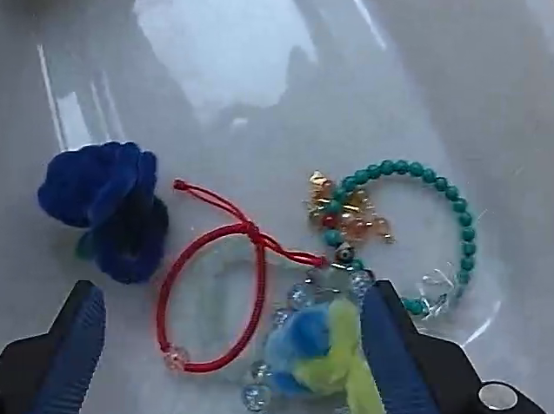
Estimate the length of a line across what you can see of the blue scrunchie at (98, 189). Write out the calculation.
True size ≈ 4.8 cm
Opposite edges: (89, 145), (118, 281)
Apparent size = √((118 − 89)² + (281 − 145)²) = 139 px
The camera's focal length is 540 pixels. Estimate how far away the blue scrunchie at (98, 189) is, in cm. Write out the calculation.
Depth = focal length × true size / apparent size = 540 × 4.8 / 139 = 18.6 cm
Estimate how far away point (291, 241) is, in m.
0.198
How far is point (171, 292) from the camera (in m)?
0.195
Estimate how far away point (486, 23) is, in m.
0.167
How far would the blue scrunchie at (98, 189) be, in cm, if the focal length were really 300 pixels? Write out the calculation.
Depth = focal length × true size / apparent size = 300 × 4.8 / 139 = 10.4 cm
